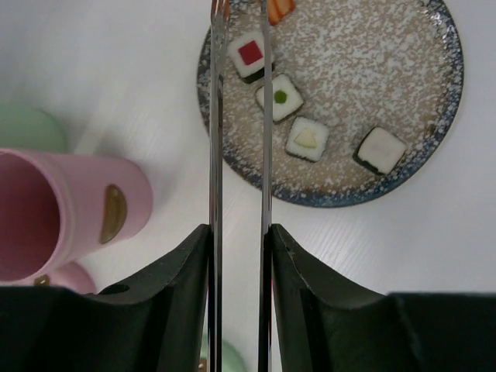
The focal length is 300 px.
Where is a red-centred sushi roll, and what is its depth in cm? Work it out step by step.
Pixel: (245, 49)
Opposite edges: (241, 36), (261, 77)
Span in the image = sqrt((261 - 241)^2 + (77 - 36)^2) = 46 px
Actual span ≈ 4.6 cm
Distance = focal length * actual span / span in the image = 300 * 4.6 / 46 = 30.0 cm
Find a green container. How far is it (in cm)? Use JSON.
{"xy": [26, 127], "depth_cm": 33.7}
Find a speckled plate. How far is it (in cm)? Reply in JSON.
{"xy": [369, 63], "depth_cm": 32.6}
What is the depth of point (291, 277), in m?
0.086
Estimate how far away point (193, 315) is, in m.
0.093
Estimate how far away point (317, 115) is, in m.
0.335
